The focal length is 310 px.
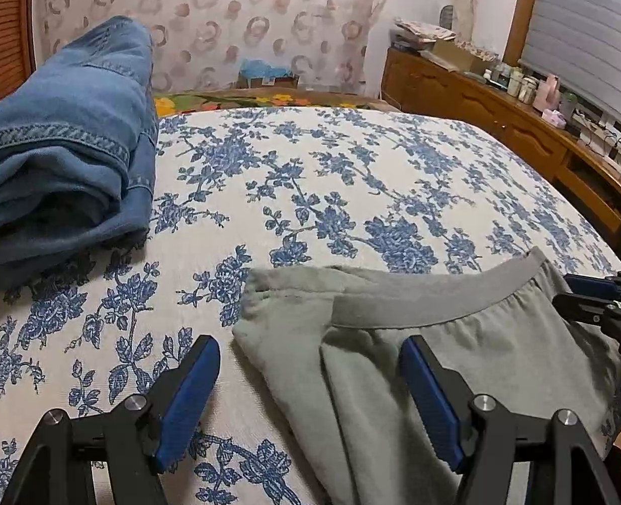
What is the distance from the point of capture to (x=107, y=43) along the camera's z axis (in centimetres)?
20.1

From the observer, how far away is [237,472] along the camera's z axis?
0.314 ft

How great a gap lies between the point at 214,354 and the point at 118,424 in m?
0.05

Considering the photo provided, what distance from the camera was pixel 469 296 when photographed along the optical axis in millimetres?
149

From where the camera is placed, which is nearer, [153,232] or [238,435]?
[238,435]

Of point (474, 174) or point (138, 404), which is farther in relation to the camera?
point (474, 174)

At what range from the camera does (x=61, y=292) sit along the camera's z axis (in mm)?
137

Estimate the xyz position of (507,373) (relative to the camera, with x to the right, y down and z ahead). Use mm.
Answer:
(99, 59, 125)

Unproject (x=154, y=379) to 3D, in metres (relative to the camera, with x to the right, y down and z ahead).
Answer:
(-0.069, 0.055, 0.117)

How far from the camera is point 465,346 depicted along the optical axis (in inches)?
5.23

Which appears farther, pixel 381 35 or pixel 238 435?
pixel 381 35

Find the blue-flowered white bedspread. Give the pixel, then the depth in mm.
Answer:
[318,188], 238 mm

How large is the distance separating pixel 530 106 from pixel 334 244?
5.630 feet

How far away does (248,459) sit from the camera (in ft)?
0.33

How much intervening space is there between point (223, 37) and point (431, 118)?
165.8cm

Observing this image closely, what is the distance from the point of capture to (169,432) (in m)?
0.07

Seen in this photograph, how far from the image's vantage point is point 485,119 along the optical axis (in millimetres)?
1292

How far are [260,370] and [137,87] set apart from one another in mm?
206

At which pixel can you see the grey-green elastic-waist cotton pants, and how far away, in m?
(464,359), 0.128 m
